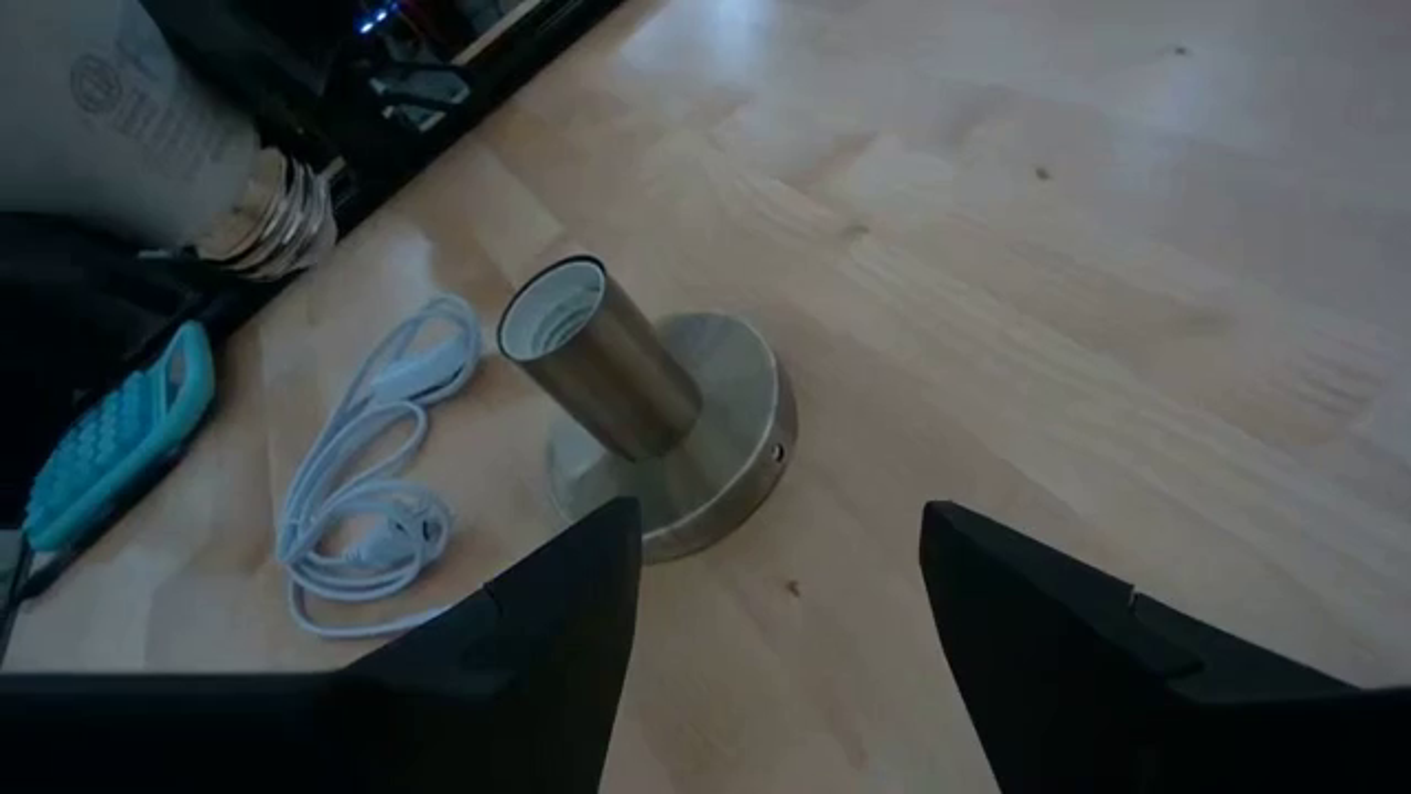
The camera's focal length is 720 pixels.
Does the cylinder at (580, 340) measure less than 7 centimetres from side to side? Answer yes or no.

Yes.

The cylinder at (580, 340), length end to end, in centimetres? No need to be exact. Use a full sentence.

At its longest, the cylinder at (580, 340) measures roughly 7 centimetres.

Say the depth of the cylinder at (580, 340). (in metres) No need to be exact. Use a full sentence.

The distance from the camera to the cylinder at (580, 340) is 0.20 metres.

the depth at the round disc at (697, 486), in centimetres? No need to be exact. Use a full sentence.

The round disc at (697, 486) lies at roughly 23 centimetres from the camera.

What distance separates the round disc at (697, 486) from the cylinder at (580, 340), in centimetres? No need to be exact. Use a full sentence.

The straight-line distance between the round disc at (697, 486) and the cylinder at (580, 340) is 6 centimetres.

